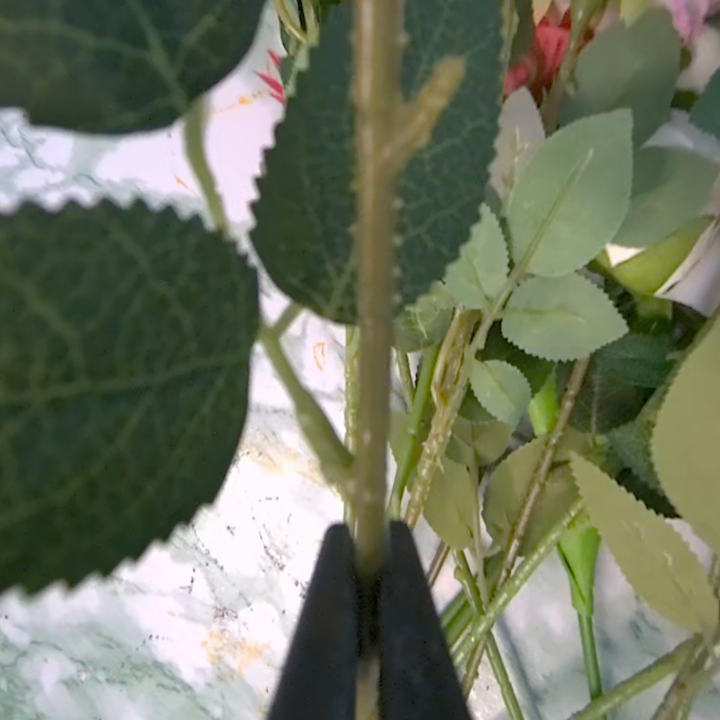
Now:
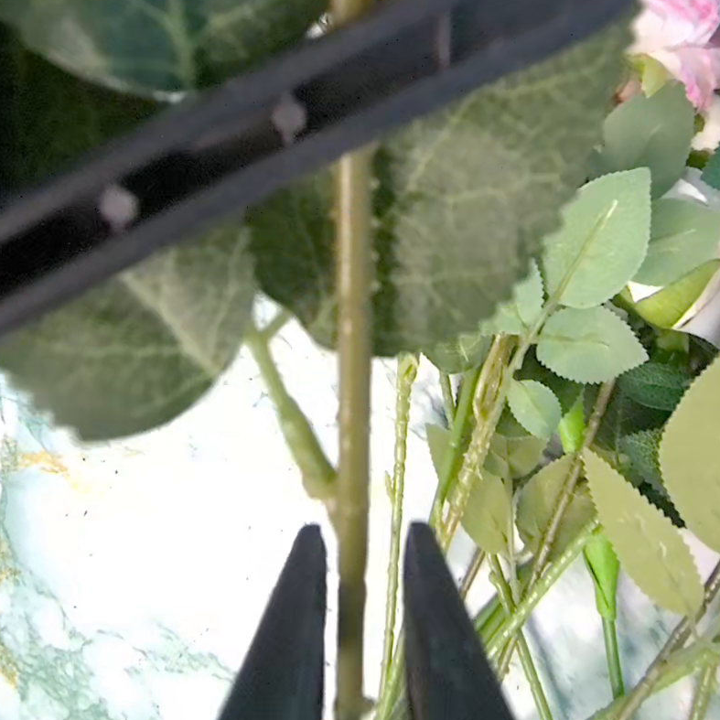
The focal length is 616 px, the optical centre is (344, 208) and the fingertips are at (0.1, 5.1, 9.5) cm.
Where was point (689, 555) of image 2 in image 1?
[693, 558]
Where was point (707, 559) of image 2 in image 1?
[705, 555]
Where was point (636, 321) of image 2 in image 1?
[614, 288]
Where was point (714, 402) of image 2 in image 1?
[710, 386]
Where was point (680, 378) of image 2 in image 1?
[663, 349]
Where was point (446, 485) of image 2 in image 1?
[406, 475]
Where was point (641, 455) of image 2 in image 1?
[631, 447]
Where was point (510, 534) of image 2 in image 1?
[476, 527]
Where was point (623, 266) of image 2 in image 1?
[600, 227]
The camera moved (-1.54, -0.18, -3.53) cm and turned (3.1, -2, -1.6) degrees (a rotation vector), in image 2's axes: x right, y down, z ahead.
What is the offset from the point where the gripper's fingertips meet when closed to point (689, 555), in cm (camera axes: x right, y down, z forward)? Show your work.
Match in image 1: (693, 558)
Lens distortion: small
With the camera's turn undone = (693, 558) rotated by (-3.1, 2, 1.6) degrees = (724, 622)
Parallax in y = 622 - 555 = 67 px
Pixels from centre = 622 - 208 = 414 px
Depth = (focal length * move down - pixels from centre * move ahead) / parallax = (616 * (-0.18) - 414 * (-3.53)) / 67 = (-110.88 - (-1461.42)) / 67 = 1350.54 / 67 = 20.2 cm
Right of the camera: about 11.3 cm
Down from the camera: about 10.7 cm
Offset = (right, down, depth) - fingertips = (11.3, 10.7, 20.2) - (0.1, 5.1, 9.5) = (11.2, 5.6, 10.7) cm
Between the fingers? no
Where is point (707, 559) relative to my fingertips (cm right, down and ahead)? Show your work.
Match in image 1: (705, 555)
Lens distortion: small
With the camera's turn undone = (705, 555) rotated by (-3.1, 2, 1.6) degrees = (737, 620)
Parallax in y = 620 - 559 = 61 px
Pixels from centre = 620 - 208 = 412 px
Depth = (focal length * move down - pixels from centre * move ahead) / parallax = (616 * (-0.18) - 412 * (-3.53)) / 61 = (-110.88 - (-1454.36)) / 61 = 1343.48 / 61 = 22.0 cm
Right of the camera: about 12.9 cm
Down from the camera: about 11.7 cm
Offset = (right, down, depth) - fingertips = (12.9, 11.7, 22.0) - (0.1, 5.1, 9.5) = (12.8, 6.6, 12.5) cm
Between the fingers? no
